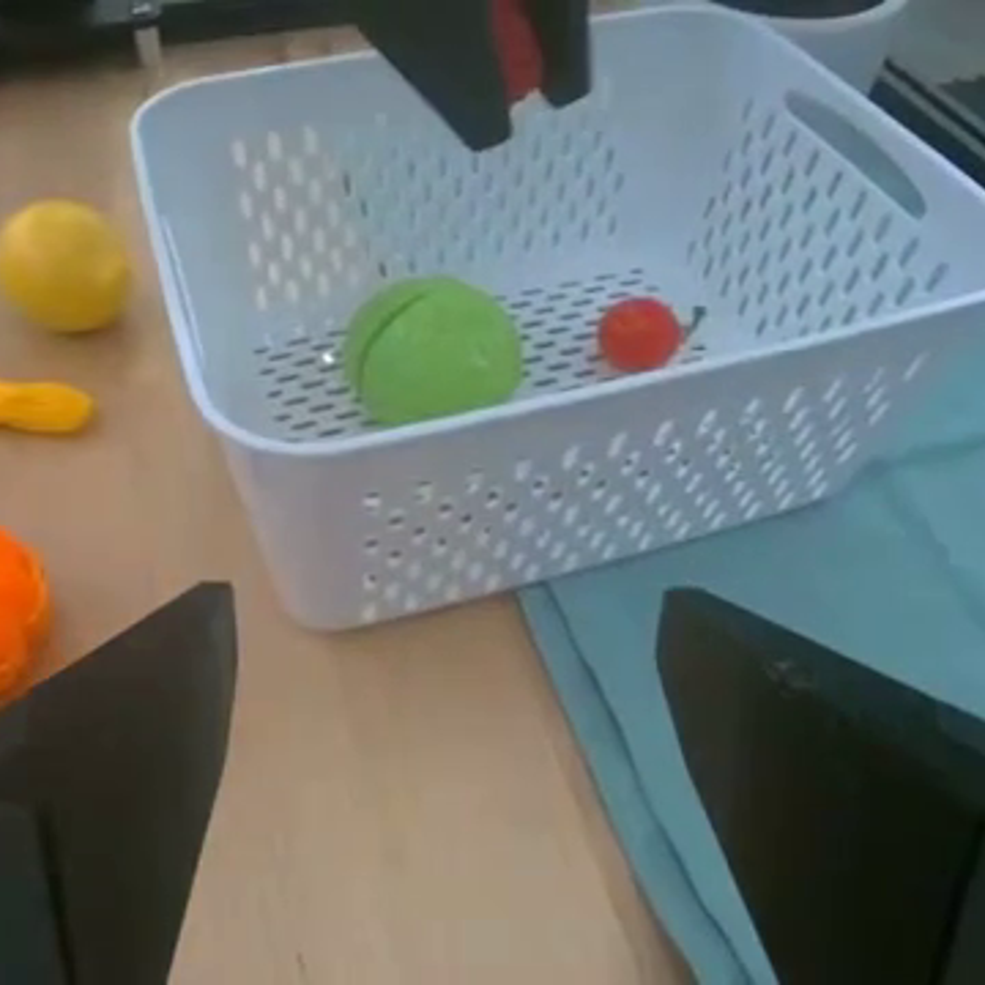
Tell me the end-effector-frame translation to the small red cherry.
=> 0.072 meters to the right, then 0.001 meters up, then 0.185 meters forward
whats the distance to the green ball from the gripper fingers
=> about 0.151 meters
